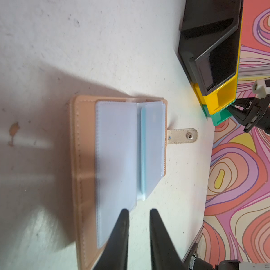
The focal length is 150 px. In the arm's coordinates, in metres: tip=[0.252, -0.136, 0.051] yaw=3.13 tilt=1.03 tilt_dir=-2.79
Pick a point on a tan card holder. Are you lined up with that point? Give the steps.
Tan card holder: at (83, 163)
Spot straight below the gripper: (107, 206)
Offset right in the image ≈ -0.017 m
Offset up in the image ≈ 0.035 m
Image right, in the arm's axes = (cos(yaw), sin(yaw)) = (cos(3.13), sin(3.13)) = (-1.000, 0.012)
Image up, in the arm's axes = (-sin(yaw), cos(yaw)) = (-0.012, -1.000)
Move = offset right × image right + offset up × image up = -0.017 × (-1.000, 0.012) + 0.035 × (-0.012, -1.000) = (0.017, -0.035) m
Goal = tip + move = (0.252, -0.136) + (0.017, -0.035) = (0.269, -0.171) m
Length of the move = √(0.017² + (-0.035)²) = 0.039 m
Lined up (within 0.02 m)? 0.039 ≥ 0.02, so no
